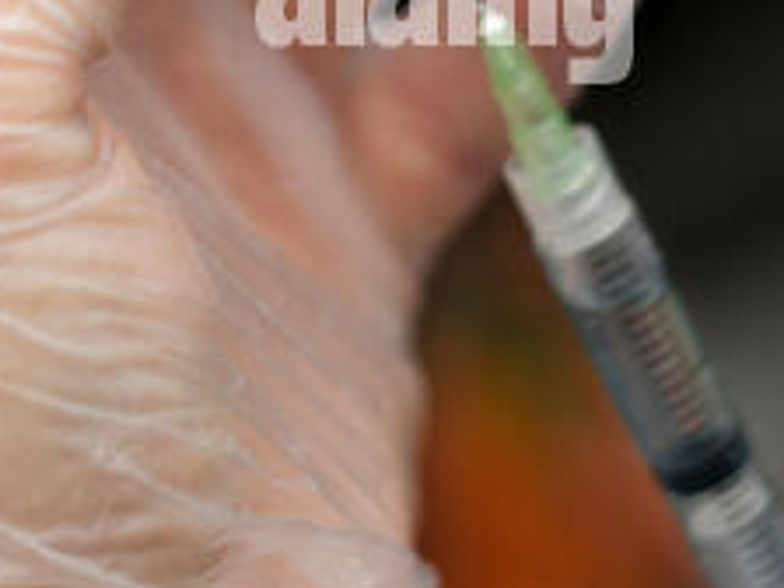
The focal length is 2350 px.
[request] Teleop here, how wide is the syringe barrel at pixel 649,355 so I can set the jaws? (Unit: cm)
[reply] 1.0 centimeters
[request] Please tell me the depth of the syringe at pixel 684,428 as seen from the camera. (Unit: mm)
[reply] 227 millimeters
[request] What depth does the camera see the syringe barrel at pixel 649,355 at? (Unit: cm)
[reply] 22.4 centimeters
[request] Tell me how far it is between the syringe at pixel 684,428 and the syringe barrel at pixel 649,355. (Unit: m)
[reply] 0.009 meters
